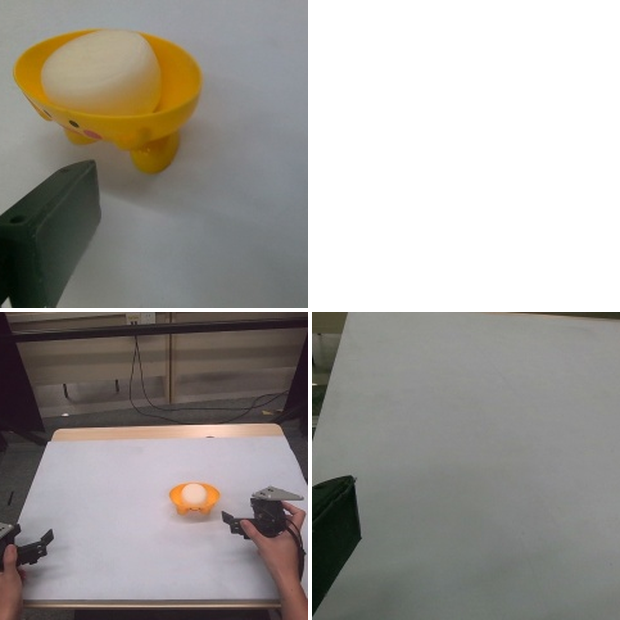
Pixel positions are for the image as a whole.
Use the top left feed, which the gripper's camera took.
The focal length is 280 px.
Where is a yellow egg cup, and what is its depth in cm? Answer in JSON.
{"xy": [122, 130], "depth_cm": 13.8}
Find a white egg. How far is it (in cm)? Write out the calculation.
Pixel: (100, 71)
Edges: (41, 72), (161, 72)
Apparent size = 161 - 41 = 120 px
True size: about 6.9 cm
Distance from the camera = focal length * true size / apparent size = 280 * 6.9 / 120 = 16.1 cm
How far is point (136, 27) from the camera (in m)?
0.296
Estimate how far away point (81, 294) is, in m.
0.139
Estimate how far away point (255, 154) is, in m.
0.179
